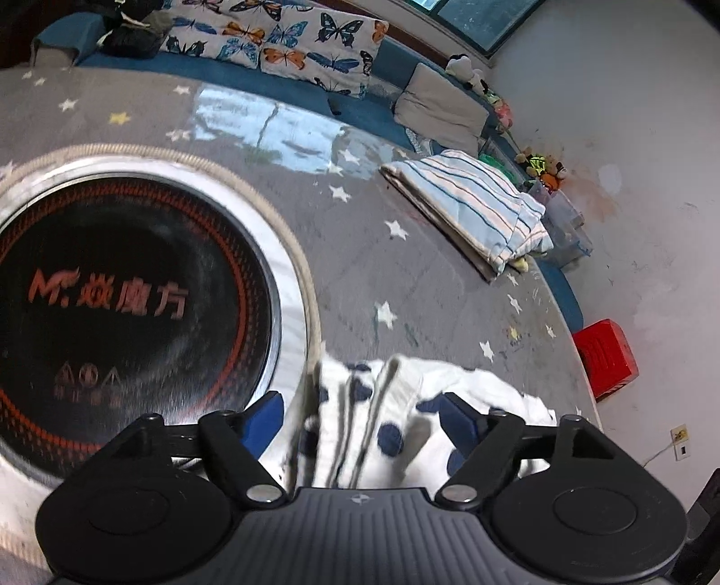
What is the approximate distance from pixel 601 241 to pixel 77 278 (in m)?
1.995

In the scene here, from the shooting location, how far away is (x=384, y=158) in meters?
0.436

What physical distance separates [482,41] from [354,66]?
156.6 centimetres

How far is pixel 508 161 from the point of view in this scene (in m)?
1.751

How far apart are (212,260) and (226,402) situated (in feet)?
0.335

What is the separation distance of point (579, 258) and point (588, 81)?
1.244m

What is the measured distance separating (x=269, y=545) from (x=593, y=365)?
1519 mm

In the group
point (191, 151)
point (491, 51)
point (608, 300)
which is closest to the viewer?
point (191, 151)

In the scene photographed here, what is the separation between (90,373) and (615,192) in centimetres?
207.4

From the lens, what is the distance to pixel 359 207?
1.102ft

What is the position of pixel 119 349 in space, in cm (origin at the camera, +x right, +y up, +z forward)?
(-13.8, -1.9, 15.3)

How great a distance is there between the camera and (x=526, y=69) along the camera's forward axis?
5.901 feet

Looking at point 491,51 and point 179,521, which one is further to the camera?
point 491,51

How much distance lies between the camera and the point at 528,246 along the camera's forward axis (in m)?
0.412

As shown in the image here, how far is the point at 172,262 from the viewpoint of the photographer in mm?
198

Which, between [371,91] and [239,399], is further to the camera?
[371,91]

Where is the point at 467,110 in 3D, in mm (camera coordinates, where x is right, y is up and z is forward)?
(633, 1244, 1684)

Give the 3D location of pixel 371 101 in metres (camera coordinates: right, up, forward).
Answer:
(0.044, 1.166, 1.561)

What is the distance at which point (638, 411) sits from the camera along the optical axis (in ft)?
3.853

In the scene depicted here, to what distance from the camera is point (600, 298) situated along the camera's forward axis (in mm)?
1441

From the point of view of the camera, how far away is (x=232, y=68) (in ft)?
3.439

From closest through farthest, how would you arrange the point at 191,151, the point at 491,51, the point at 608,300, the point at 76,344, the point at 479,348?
1. the point at 76,344
2. the point at 191,151
3. the point at 479,348
4. the point at 608,300
5. the point at 491,51

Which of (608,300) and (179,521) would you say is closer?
(179,521)
